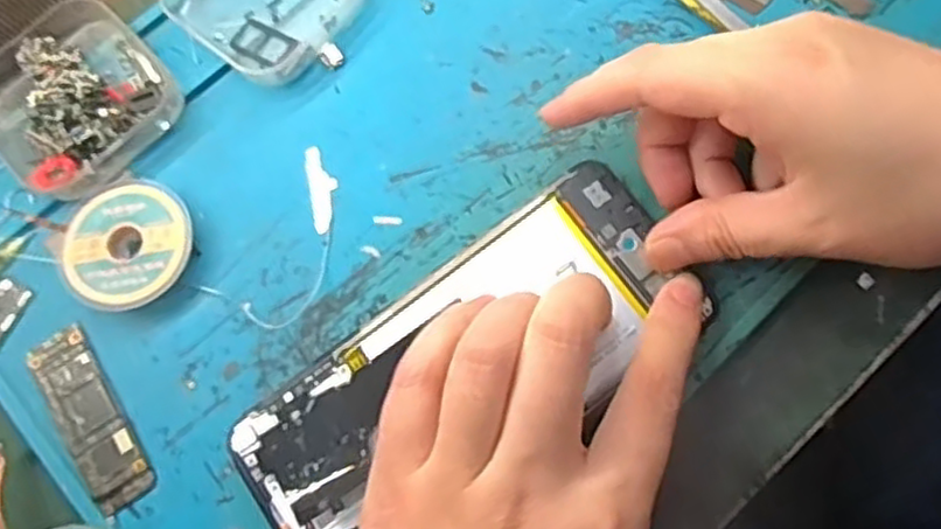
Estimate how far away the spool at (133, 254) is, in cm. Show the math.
Opposite edges: (55, 249), (194, 249)
Actual size ≈ 4.9 cm
Apparent size = 194 − 55 = 139 px
Focal length ≈ 790 px
Distance = focal length × actual size / apparent size = 790 × 4.9 / 139 = 27.8 cm
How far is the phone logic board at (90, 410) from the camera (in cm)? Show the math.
Opposite edges: (48, 339), (133, 504)
Actual size ≈ 6.2 cm
Apparent size = √((133 − 48)² + (504 − 339)²) = 186 px
Distance = focal length × actual size / apparent size = 790 × 6.2 / 186 = 26.3 cm
